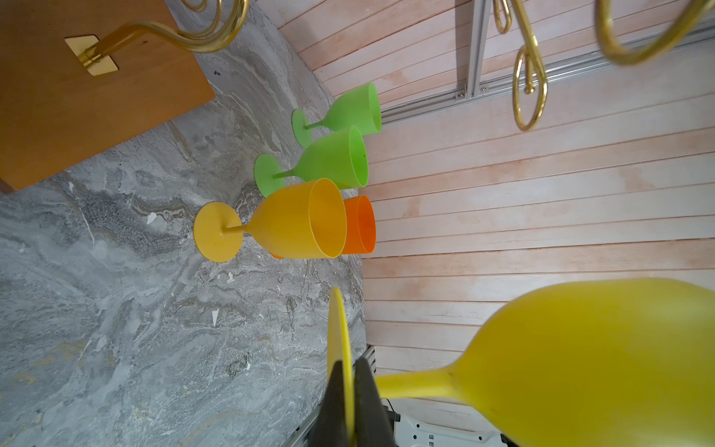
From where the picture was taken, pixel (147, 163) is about 25 centimeters away.
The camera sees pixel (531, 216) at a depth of 70 centimeters.
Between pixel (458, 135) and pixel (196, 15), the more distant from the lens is pixel (458, 135).
